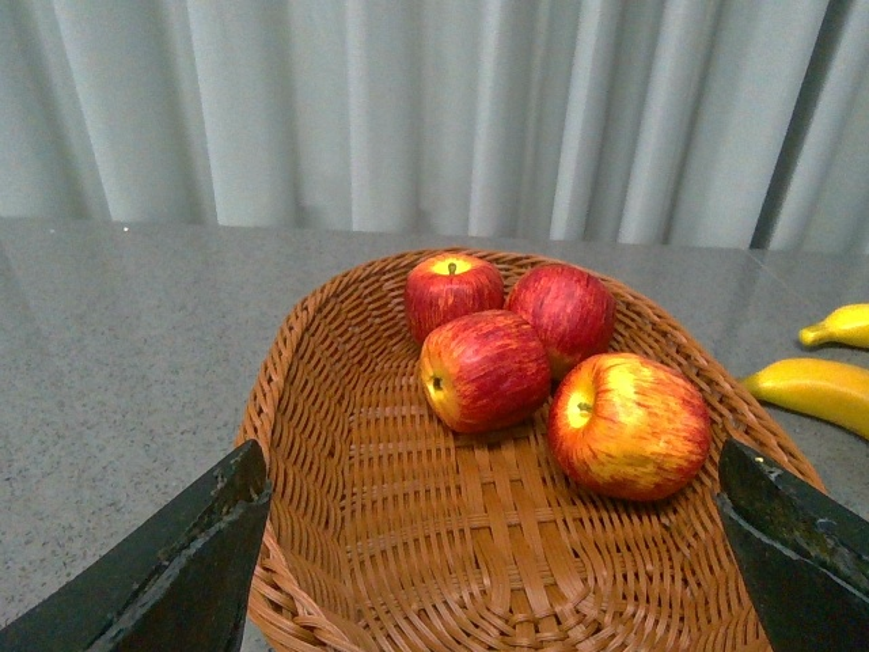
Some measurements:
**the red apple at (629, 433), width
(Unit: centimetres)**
Looks like 7.2 centimetres.

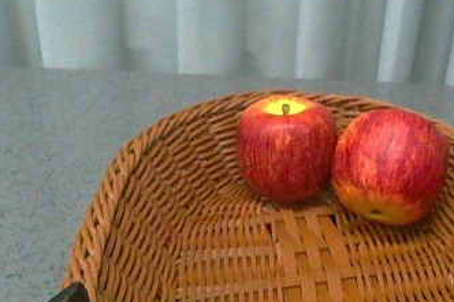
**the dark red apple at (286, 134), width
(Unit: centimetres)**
Looks like 6.2 centimetres.

